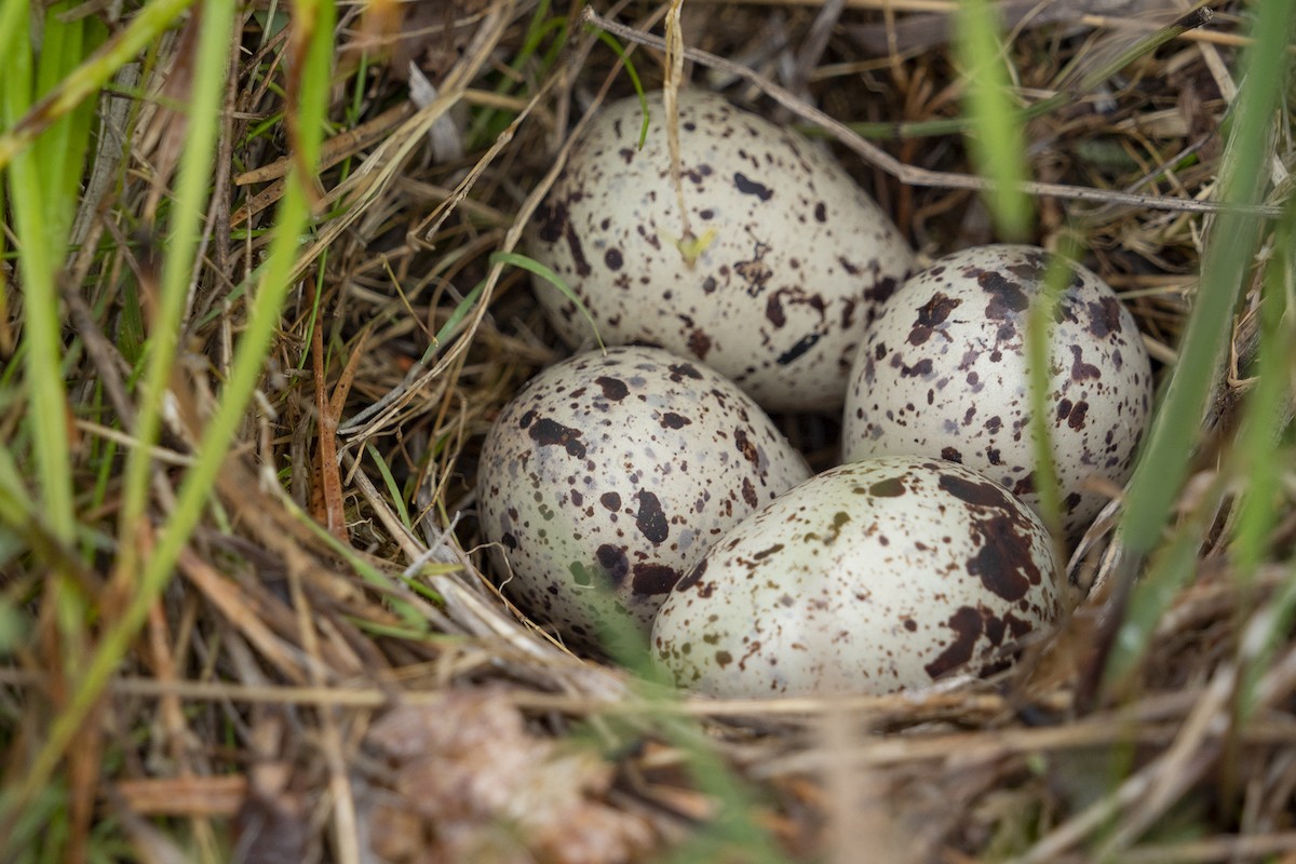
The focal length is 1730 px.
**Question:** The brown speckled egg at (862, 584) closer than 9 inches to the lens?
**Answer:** yes

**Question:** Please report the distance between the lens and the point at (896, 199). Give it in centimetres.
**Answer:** 24.9 centimetres

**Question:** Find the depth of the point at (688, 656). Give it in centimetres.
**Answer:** 18.6 centimetres

